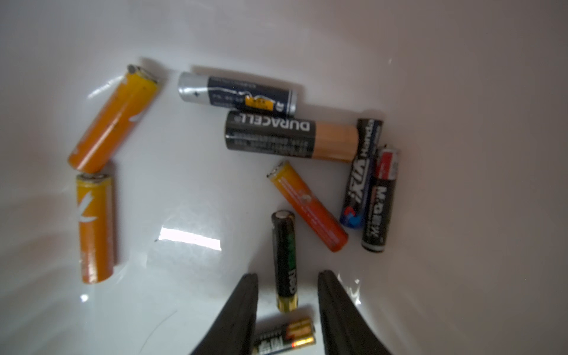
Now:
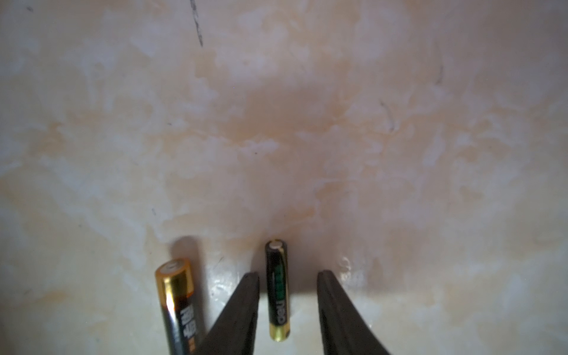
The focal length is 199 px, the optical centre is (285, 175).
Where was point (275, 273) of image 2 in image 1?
moved
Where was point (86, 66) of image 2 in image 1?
out of view
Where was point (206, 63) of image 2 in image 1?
out of view
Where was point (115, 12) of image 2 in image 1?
out of view
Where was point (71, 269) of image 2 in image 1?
[474, 220]
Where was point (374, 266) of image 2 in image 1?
out of view
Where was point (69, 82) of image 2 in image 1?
out of view
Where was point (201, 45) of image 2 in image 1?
out of view
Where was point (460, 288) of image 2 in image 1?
out of view
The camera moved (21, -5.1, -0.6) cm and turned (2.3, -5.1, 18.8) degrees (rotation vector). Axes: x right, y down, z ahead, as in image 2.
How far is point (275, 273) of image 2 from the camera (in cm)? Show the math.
Same point in image 1: it moved, so can't triangulate
Depth: about 8.9 cm
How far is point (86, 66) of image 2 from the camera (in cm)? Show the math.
Same point in image 1: out of view, so can't triangulate
Depth: about 8.3 cm
